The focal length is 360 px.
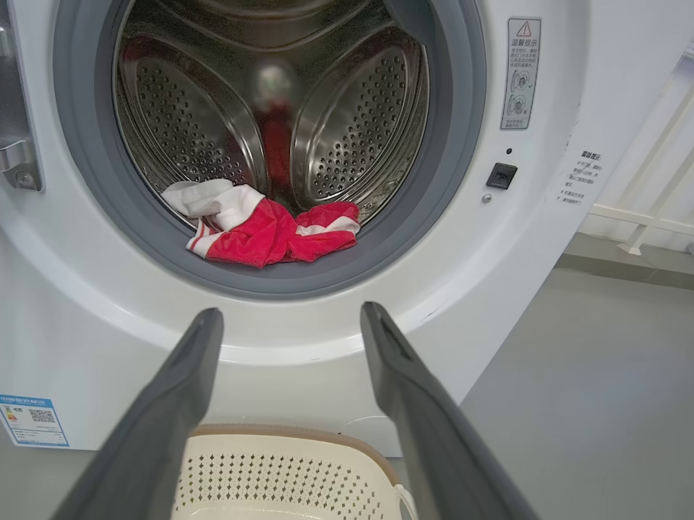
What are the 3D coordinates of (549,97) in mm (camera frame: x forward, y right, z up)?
(297, 163, 131)

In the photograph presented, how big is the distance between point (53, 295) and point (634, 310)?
1545mm

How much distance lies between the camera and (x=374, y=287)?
37.7 cm

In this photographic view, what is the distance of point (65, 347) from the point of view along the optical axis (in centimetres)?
31.8

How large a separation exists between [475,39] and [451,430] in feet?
0.933

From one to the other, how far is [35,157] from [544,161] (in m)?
0.416

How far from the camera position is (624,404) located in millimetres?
837

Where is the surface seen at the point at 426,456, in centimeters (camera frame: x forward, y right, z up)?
(6.5, 1.4, -3.5)

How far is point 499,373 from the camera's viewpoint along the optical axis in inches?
31.85

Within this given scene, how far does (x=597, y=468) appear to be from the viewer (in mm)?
663

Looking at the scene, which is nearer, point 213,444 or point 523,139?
point 523,139

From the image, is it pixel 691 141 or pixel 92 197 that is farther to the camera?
pixel 691 141

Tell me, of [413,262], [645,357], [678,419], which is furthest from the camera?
[645,357]

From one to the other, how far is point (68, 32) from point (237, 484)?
1.644 feet

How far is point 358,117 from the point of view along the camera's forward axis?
22.67 inches

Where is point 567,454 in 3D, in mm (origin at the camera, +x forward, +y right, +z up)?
(673, 393, -349)

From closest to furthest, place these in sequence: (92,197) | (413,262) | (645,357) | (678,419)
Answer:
(92,197) → (413,262) → (678,419) → (645,357)

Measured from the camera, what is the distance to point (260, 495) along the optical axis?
0.451m

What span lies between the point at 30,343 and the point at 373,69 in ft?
1.844

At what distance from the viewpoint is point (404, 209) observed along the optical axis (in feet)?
1.145

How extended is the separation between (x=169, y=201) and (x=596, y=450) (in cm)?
85.1

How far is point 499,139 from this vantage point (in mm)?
312
